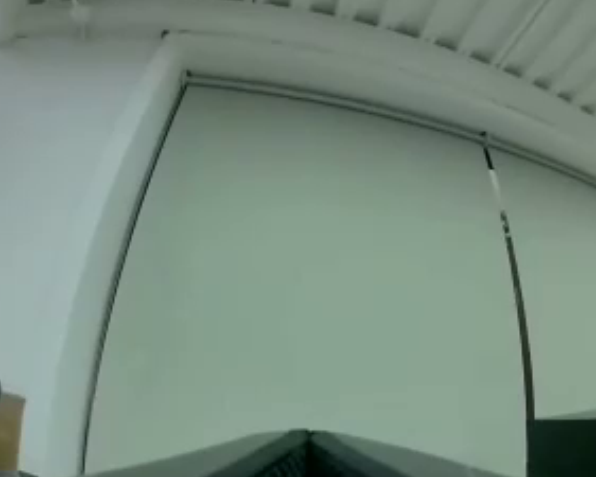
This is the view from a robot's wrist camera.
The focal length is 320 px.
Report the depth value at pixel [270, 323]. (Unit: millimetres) 1055 mm
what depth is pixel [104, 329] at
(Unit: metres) 0.98 m
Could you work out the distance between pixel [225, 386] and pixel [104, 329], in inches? 18 in
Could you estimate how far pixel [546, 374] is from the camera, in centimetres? 109 cm
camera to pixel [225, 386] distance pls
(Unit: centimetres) 95 cm
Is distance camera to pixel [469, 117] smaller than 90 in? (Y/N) Y
